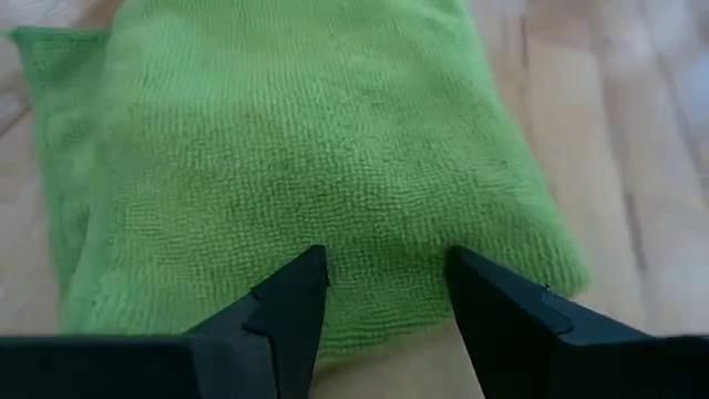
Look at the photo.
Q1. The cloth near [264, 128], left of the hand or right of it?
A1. Easy: left.

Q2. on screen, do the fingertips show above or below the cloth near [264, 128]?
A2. The fingertips appear below the cloth near [264, 128] in the picture.

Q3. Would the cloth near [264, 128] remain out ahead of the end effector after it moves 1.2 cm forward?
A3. yep

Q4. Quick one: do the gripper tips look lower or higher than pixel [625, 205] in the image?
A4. In the image, the gripper tips appear lower than pixel [625, 205].

